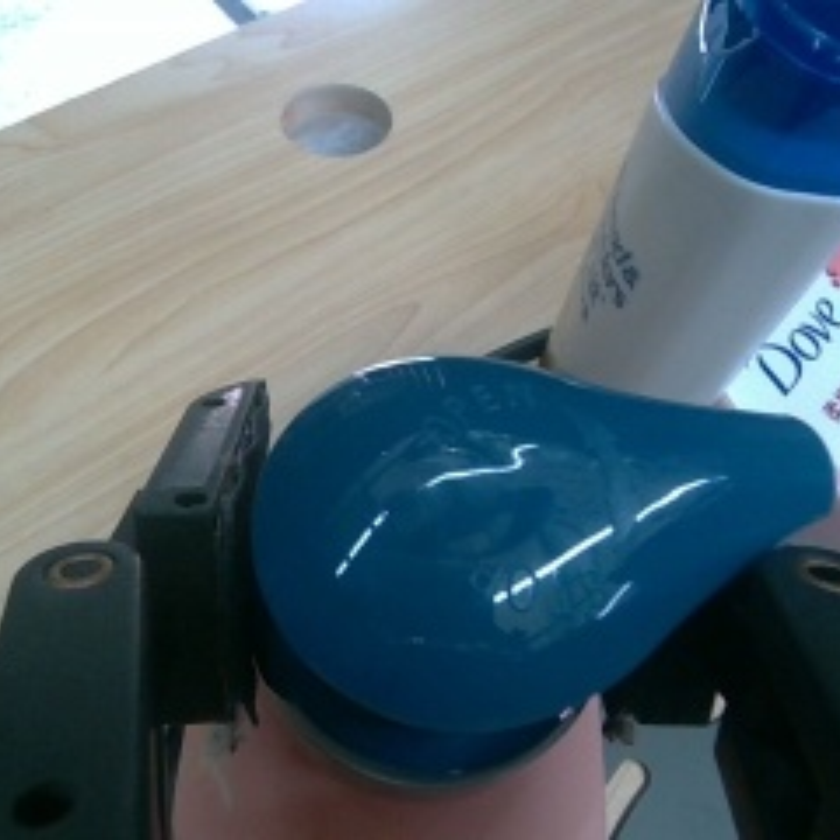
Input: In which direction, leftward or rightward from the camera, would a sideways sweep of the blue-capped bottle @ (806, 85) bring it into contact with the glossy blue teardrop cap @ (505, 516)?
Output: Leftward
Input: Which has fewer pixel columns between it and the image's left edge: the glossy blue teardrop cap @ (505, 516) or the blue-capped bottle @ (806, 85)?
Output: The glossy blue teardrop cap
